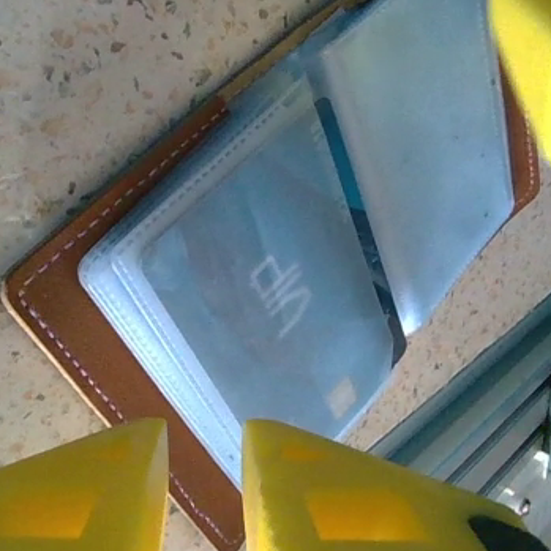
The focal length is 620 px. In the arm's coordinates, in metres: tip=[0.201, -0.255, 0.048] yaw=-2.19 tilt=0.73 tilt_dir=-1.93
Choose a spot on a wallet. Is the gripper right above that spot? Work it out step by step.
Wallet: at (46, 299)
Going straight down, the gripper lands at: (93, 364)
Gap right in the picture ≈ -0.009 m
Gap up in the picture ≈ 0.016 m
Picture right, in the arm's axes = (cos(yaw), sin(yaw)) = (cos(-2.19), sin(-2.19)) = (-0.580, -0.814)
Picture up, in the arm's axes = (-sin(yaw), cos(yaw)) = (0.814, -0.580)
Move = gap right × picture right + gap up × picture up = -0.009 × (-0.580, -0.814) + 0.016 × (0.814, -0.580) = (0.018, -0.002) m
New position = tip + move = (0.201, -0.255) + (0.018, -0.002) = (0.219, -0.257) m
Length of the move = √(0.018² + (-0.002)²) = 0.018 m
Lined up (within 0.02 m)? 0.018 < 0.02, so yes
